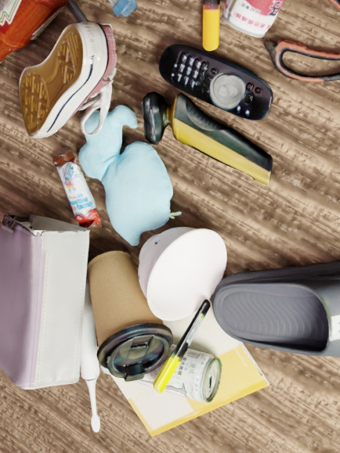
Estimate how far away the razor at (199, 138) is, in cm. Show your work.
Opposite edges: (141, 109), (271, 156)
True size across the view ≈ 15.4 cm
Apparent size = sqrt((271 - 141)^2 + (156 - 109)^2) = 138 px
Focal length ≈ 720 px
Depth = focal length * true size / apparent size = 720 * 15.4 / 138 = 80.3 cm
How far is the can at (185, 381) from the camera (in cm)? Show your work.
Opposite edges: (145, 373), (216, 394)
True size across the view ≈ 9.2 cm
Apparent size = sqrt((216 - 145)^2 + (394 - 373)^2) = 74 px
Depth = focal length * true size / apparent size = 720 * 9.2 / 74 = 89.5 cm
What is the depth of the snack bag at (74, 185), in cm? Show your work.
Opposite edges: (63, 153), (91, 228)
True size across the view ≈ 10.3 cm
Apparent size = sqrt((91 - 63)^2 + (228 - 153)^2) = 80 px
Depth = focal length * true size / apparent size = 720 * 10.3 / 80 = 92.7 cm
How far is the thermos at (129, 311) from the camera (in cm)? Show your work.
Opposite edges: (91, 260), (150, 373)
True size across the view ≈ 15.4 cm
Apparent size = sqrt((150 - 91)^2 + (373 - 260)^2) = 127 px
Depth = focal length * true size / apparent size = 720 * 15.4 / 127 = 87.3 cm
